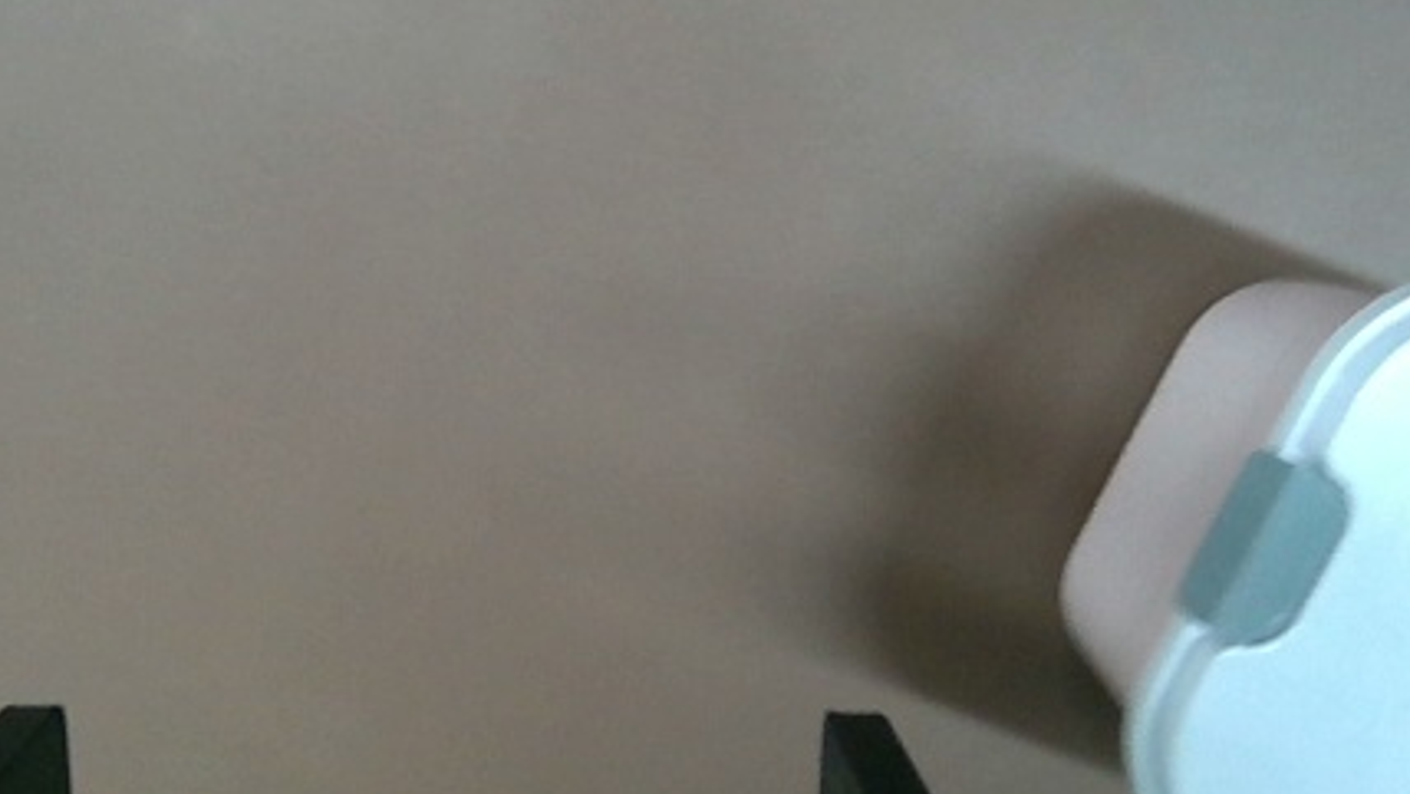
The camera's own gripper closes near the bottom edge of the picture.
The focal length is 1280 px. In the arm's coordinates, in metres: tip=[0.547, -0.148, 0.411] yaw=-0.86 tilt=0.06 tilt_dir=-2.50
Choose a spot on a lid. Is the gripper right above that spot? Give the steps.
Lid: pixel (1352, 696)
Spot straight below the gripper: (506, 296)
Offset right in the picture ≈ 0.297 m
Offset up in the picture ≈ -0.124 m
Picture right, in the arm's axes = (cos(yaw), sin(yaw)) = (cos(-0.86), sin(-0.86)) = (0.652, -0.758)
Picture up, in the arm's axes = (-sin(yaw), cos(yaw)) = (0.758, 0.652)
Move = offset right · picture right + offset up · picture up = 0.297 · (0.652, -0.758) + (-0.124) · (0.758, 0.652) = (0.100, -0.306) m
Goal = tip + move = (0.547, -0.148) + (0.100, -0.306) = (0.647, -0.454) m
Distance to move = √(0.100² + (-0.306)²) = 0.322 m
Lined up (within 0.02 m)? 0.322 ≥ 0.02, so no
